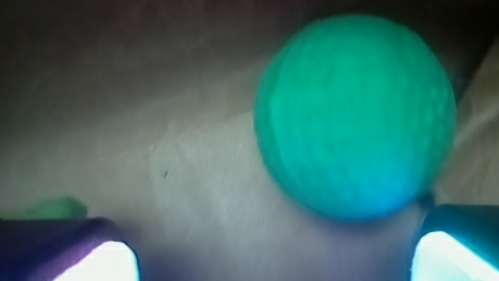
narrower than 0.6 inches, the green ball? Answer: No
